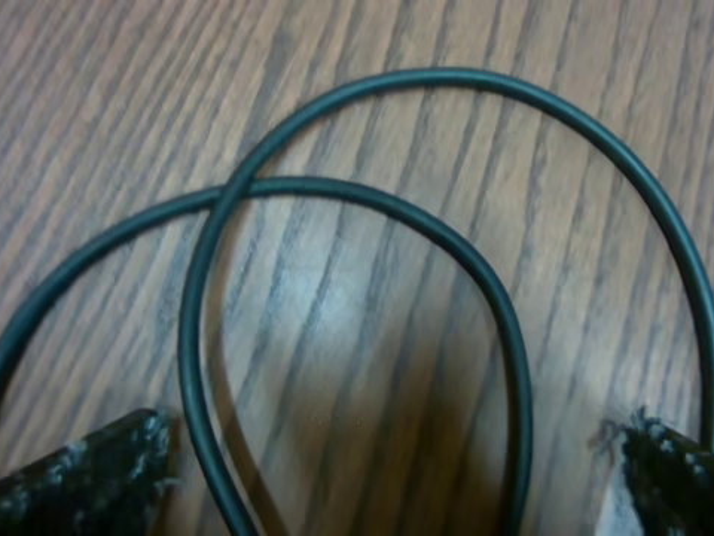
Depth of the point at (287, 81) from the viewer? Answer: Roughly 11.7cm.
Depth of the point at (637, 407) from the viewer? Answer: Roughly 9.9cm.
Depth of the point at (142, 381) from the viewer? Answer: Roughly 10.6cm.
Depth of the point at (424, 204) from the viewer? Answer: Roughly 11.0cm.
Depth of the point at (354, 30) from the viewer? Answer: Roughly 11.9cm.
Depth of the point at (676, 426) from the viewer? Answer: Roughly 9.8cm.
